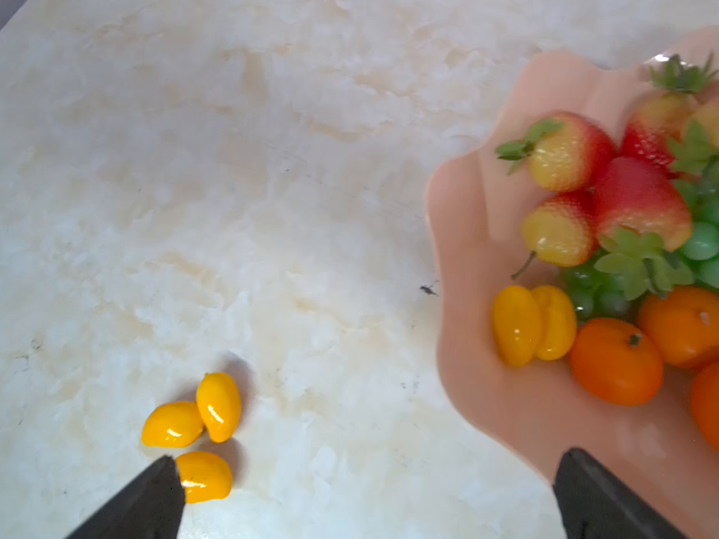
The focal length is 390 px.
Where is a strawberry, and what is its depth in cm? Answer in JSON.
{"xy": [566, 148], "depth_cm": 21.4}
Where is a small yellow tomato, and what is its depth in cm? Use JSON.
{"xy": [172, 428], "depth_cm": 23.9}
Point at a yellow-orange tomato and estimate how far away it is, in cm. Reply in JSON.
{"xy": [218, 392], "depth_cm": 24.2}
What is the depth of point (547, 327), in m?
0.207
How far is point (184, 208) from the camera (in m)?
0.314
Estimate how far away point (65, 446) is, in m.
0.265
